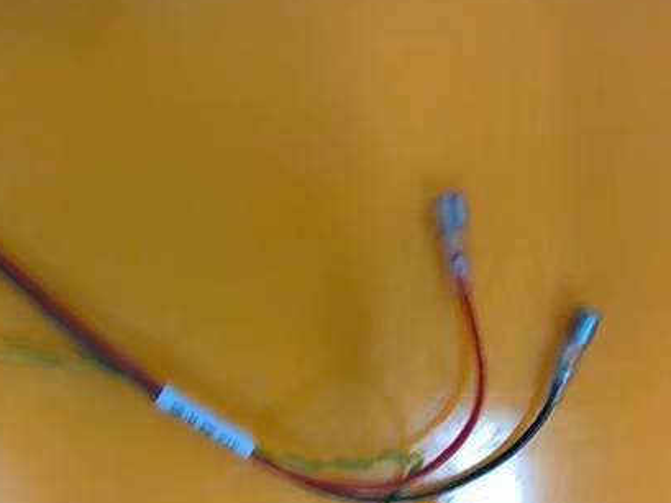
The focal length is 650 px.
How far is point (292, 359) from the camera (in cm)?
14.4
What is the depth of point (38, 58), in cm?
12.7
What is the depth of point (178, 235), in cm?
13.7
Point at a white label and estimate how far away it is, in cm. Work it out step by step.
Pixel: (192, 415)
Opposite edges: (159, 394), (253, 450)
Span in the image = sqrt((253 - 159)^2 + (450 - 394)^2) = 109 px
Physical span: about 2.5 cm
Depth = focal length * physical span / span in the image = 650 * 2.5 / 109 = 14.9 cm
